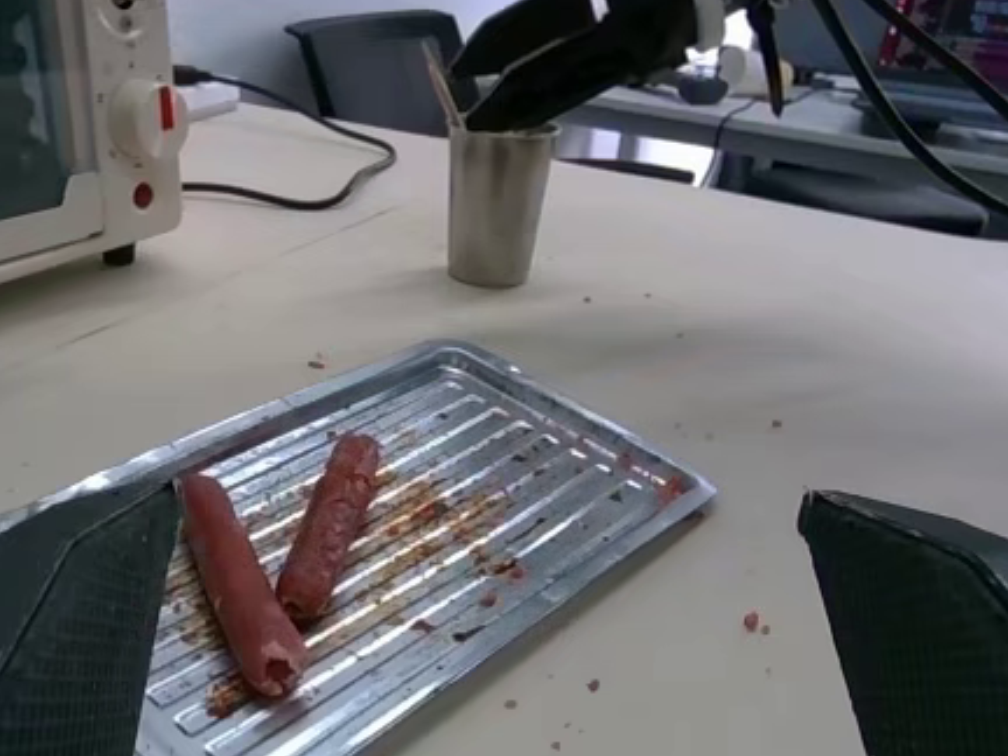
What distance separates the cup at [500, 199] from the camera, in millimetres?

Approximately 485mm.

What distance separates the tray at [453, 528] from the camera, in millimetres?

Approximately 301mm.

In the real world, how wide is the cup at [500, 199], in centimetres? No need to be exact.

Approximately 5cm.

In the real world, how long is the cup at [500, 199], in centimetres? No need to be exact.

Approximately 9cm.

